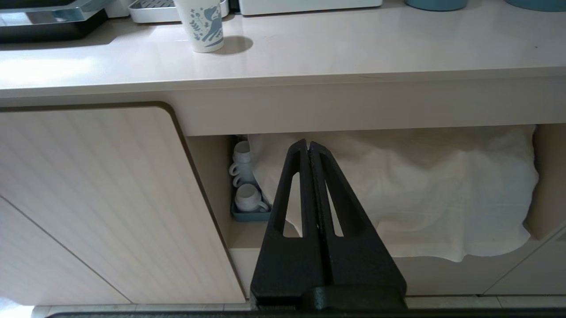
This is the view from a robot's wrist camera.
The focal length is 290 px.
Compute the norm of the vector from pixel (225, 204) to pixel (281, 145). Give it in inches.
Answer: Approximately 8.3 inches
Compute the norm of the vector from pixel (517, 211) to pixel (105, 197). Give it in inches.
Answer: Approximately 37.7 inches
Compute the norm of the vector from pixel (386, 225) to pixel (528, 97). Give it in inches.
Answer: Approximately 16.9 inches
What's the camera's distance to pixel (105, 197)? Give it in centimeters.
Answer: Approximately 57.1 centimeters
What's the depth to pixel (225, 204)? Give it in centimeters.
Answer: Approximately 73.9 centimeters
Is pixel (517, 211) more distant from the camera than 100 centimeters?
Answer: No
